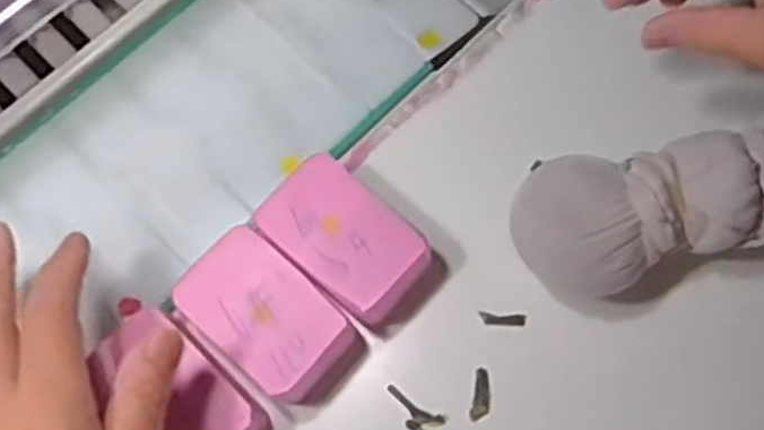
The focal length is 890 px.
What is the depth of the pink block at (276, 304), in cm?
39.6
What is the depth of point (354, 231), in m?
0.39
